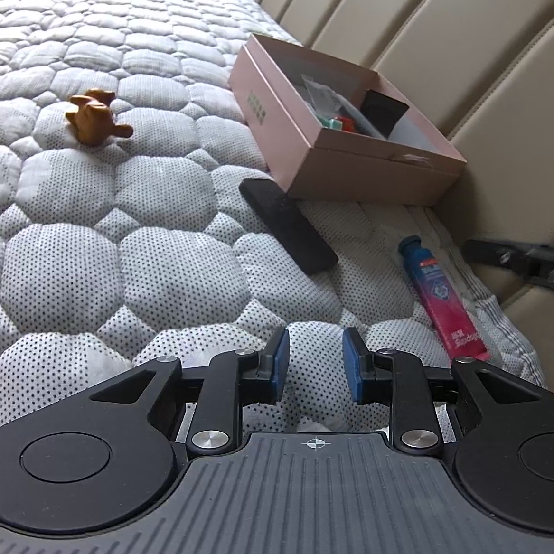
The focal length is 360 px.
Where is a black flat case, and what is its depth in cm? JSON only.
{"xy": [286, 224], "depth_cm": 25.2}
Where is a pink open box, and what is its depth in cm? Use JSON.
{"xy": [361, 160], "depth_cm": 28.0}
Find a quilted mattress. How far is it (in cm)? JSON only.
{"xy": [76, 245], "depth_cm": 16.4}
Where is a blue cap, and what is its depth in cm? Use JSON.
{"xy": [409, 243], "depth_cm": 30.2}
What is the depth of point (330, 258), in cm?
25.3
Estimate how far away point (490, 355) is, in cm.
25.8
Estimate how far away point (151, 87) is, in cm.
29.8
